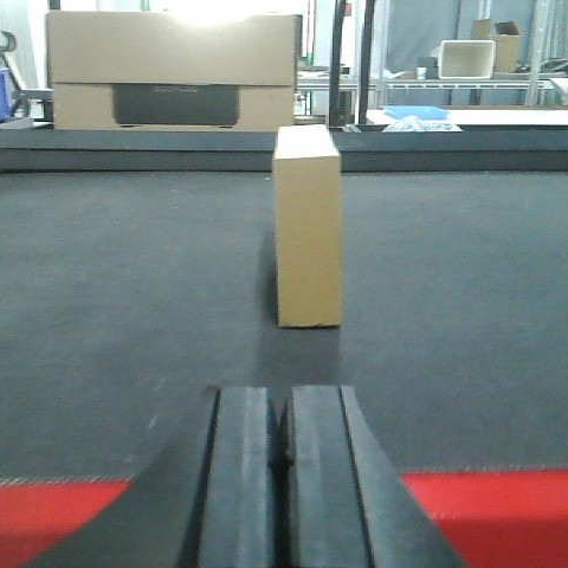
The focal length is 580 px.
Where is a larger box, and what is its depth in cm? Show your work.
Location: (128, 70)
Edges: (50, 69), (295, 73)
Apparent size = √((295 − 50)² + (73 − 69)²) = 245 px
True size ≈ 45.0 cm
Distance from the camera = focal length × true size / apparent size = 580 × 45.0 / 245 = 106.5 cm
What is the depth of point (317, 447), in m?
0.09
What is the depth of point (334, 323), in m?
0.49
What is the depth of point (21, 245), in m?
0.72
